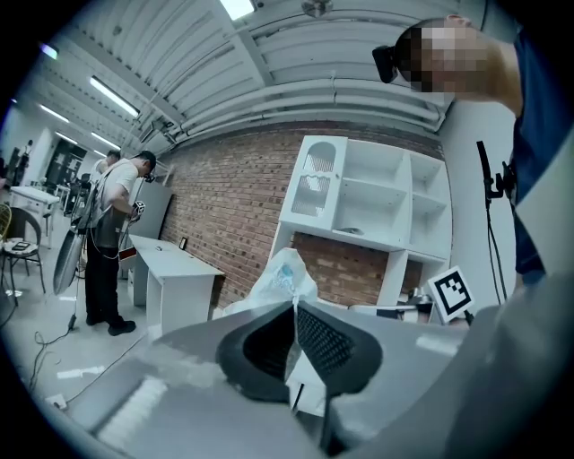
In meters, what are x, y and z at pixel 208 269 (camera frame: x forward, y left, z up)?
(1.060, 0.716, -0.327)

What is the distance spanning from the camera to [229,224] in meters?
1.226

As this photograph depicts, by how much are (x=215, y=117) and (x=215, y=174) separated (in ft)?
2.913

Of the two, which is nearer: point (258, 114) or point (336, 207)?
point (336, 207)

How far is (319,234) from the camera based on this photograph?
0.853m

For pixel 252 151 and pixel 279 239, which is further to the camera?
pixel 252 151

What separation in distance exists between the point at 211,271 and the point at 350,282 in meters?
1.107

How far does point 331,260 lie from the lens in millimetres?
916

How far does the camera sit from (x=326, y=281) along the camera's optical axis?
89.9cm

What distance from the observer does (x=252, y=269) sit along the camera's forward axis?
1.073 metres

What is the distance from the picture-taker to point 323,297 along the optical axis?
2.892 ft

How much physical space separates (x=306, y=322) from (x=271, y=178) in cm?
125.4

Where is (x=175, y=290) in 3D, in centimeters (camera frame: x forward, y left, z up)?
(69.5, 76.0, -39.0)

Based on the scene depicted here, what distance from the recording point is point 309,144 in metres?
0.795

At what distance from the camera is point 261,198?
117.9 centimetres

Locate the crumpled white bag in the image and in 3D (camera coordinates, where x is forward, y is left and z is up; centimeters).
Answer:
[285, 277], at (10.9, 0.4, -3.8)

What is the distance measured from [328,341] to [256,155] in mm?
1583
